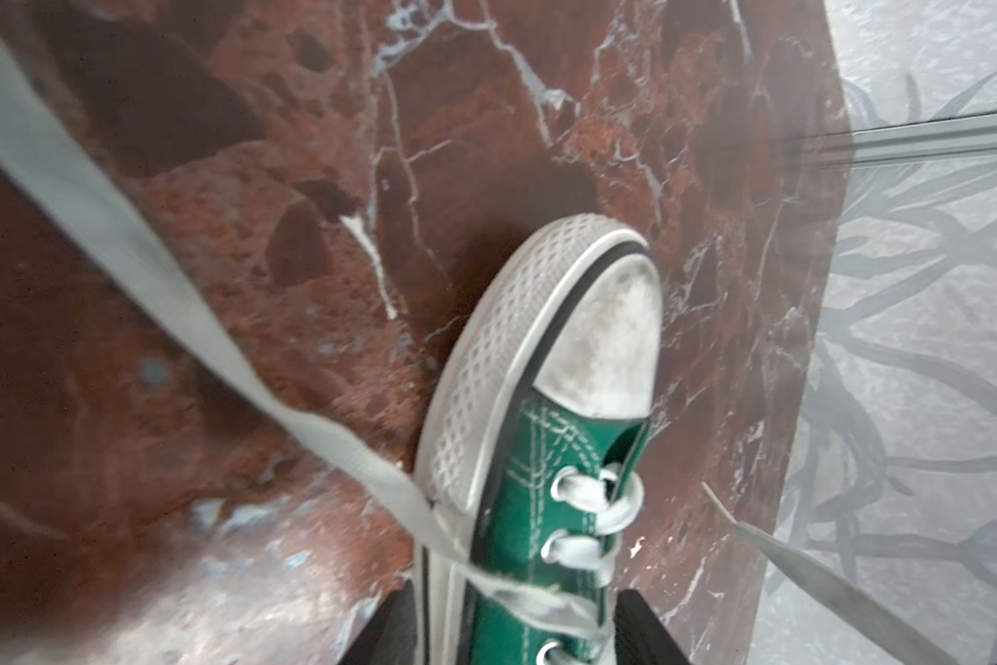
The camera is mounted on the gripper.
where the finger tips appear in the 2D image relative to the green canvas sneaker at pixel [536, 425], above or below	below
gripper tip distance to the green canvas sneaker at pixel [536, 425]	4.1 centimetres
